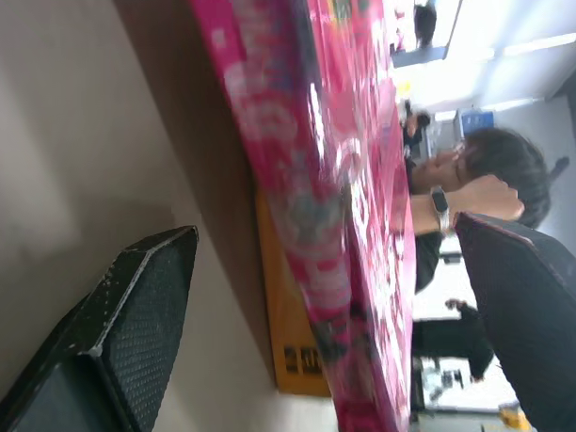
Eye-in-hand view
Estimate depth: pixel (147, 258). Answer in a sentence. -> Pixel (147, 258) sits 7.2 centimeters from the camera.
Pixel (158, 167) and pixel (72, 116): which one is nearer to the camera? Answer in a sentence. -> In the comparison between pixel (158, 167) and pixel (72, 116), the closer to the camera is pixel (72, 116).
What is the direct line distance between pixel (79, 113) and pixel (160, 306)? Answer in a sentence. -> The vector from pixel (79, 113) to pixel (160, 306) has a length of 4.4 centimeters.
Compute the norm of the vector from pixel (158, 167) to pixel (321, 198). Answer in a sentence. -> Measured point to point, pixel (158, 167) and pixel (321, 198) are 4.6 centimeters apart.
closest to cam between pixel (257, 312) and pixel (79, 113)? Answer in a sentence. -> When pixel (257, 312) and pixel (79, 113) are compared by distance to the camera, the closer is pixel (79, 113).
